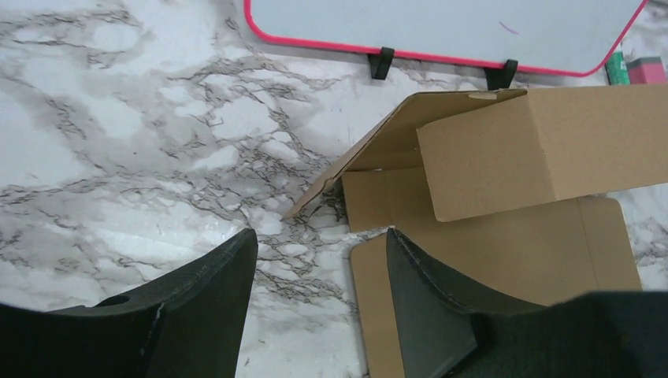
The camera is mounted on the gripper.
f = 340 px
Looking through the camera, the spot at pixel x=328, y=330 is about 305 mm away.
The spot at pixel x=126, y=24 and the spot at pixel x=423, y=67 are 292 mm apart.
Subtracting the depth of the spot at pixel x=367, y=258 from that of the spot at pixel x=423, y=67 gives 57 mm.
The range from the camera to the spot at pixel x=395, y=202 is 340 mm.
